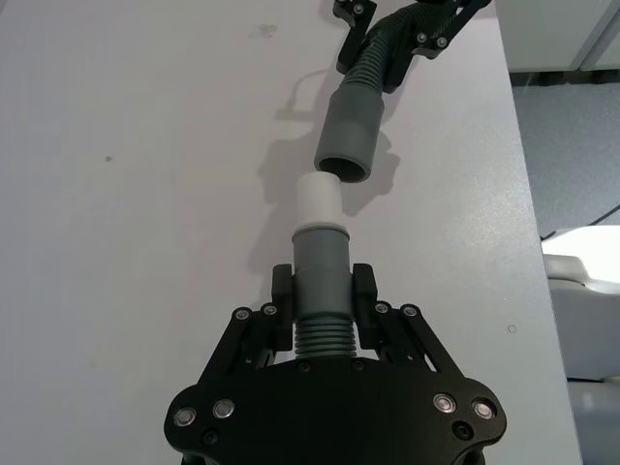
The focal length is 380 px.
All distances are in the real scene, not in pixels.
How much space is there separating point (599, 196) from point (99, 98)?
137.9 centimetres

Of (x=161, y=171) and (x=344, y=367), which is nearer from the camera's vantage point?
(x=344, y=367)

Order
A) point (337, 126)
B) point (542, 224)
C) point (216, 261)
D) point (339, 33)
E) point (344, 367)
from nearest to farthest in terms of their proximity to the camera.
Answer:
point (344, 367), point (337, 126), point (216, 261), point (339, 33), point (542, 224)

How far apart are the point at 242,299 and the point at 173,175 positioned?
111 mm

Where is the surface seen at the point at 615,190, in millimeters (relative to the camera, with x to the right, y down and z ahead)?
(961, -138, 1183)

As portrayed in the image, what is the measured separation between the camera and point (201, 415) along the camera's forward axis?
10.0cm

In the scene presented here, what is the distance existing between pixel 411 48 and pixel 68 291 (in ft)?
0.790

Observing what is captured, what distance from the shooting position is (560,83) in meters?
1.393

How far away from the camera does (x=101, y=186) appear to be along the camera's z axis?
27.3cm

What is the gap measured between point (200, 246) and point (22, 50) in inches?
10.81

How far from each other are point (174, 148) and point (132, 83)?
0.292ft

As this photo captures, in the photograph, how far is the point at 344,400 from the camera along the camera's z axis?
10.6cm

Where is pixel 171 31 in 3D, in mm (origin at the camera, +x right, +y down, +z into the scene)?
(-132, -195, 363)

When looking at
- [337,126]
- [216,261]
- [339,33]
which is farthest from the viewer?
[339,33]

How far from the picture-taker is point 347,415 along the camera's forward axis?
0.102 m

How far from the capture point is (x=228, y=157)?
0.947 feet

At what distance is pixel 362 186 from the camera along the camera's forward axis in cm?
27.6

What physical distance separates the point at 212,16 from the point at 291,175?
0.700ft

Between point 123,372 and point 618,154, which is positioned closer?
point 123,372

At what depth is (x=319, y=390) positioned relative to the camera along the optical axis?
109 mm

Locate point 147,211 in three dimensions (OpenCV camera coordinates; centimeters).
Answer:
(-11.2, -1.6, 26.4)

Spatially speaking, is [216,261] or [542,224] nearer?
[216,261]

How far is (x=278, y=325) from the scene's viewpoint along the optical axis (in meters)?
0.147
